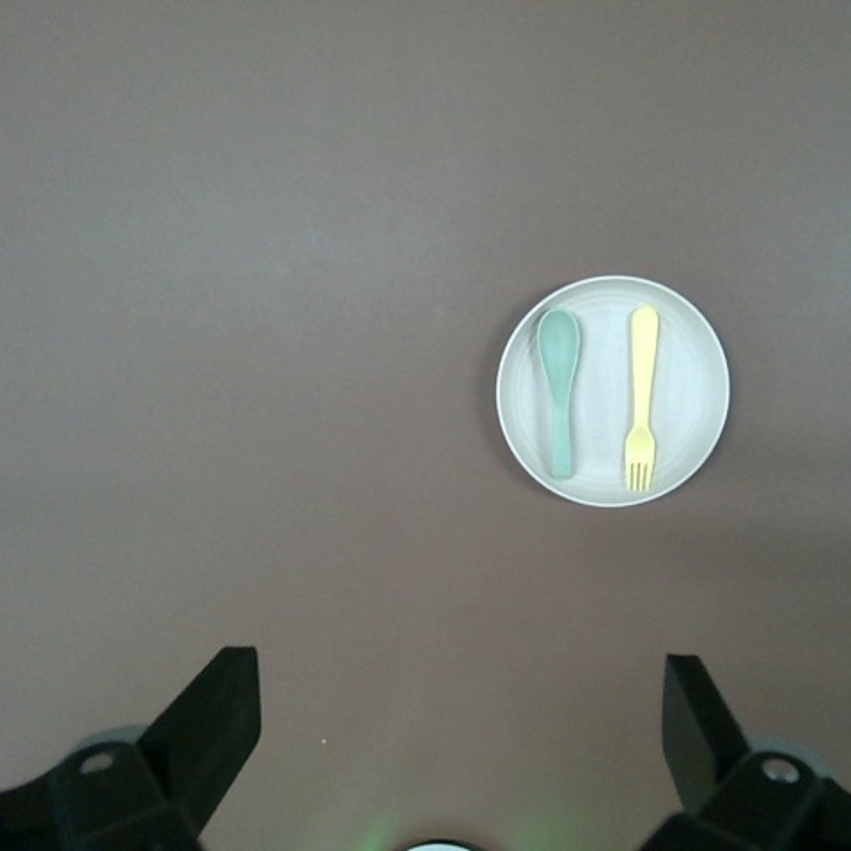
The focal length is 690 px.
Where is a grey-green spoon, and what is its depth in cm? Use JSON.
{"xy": [557, 335], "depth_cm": 59.7}
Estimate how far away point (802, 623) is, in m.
0.639
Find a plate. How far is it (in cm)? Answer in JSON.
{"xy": [690, 373], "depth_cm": 60.8}
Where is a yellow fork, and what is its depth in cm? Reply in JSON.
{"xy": [644, 320], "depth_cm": 59.8}
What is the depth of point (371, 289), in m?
0.613
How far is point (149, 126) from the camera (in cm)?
60.0
